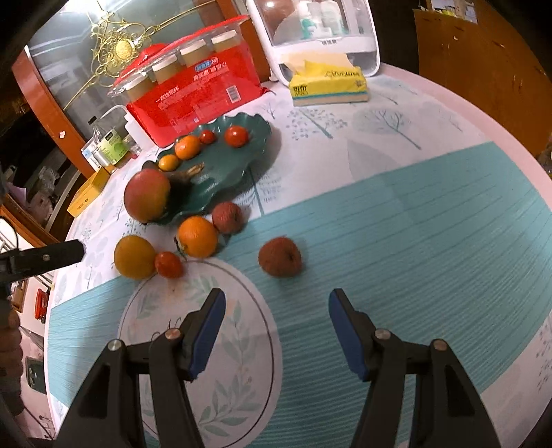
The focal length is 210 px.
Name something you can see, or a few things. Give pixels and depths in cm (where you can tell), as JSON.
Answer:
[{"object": "yellow tissue pack", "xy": [328, 86], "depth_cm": 28.0}, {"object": "tangerine", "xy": [197, 237], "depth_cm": 17.8}, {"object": "red-yellow mango", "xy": [147, 196], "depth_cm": 20.3}, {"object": "small tomato", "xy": [168, 264], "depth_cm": 18.6}, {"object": "white appliance", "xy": [317, 34]}, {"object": "dark green scalloped plate", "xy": [221, 179]}]

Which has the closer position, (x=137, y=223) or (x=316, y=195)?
(x=316, y=195)

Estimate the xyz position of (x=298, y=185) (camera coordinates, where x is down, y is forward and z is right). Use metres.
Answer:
(-0.056, 0.219, 0.024)

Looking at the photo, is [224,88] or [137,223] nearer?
[137,223]

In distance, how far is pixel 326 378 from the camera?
118 millimetres

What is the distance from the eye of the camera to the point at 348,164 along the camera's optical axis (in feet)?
0.71

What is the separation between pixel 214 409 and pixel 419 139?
36.8 centimetres

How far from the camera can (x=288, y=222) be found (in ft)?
0.65

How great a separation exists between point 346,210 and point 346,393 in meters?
0.15

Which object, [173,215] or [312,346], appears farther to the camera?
[173,215]

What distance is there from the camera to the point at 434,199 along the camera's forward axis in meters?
0.16

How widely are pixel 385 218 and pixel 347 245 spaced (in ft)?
0.15

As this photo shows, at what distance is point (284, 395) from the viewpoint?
11.8 centimetres

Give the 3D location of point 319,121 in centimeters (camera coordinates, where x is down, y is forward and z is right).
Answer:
(-17.5, 28.1, 6.5)

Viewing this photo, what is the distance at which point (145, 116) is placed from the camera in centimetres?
33.0

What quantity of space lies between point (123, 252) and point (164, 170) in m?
0.18

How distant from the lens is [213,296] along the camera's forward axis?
0.11m

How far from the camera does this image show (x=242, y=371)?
136 millimetres
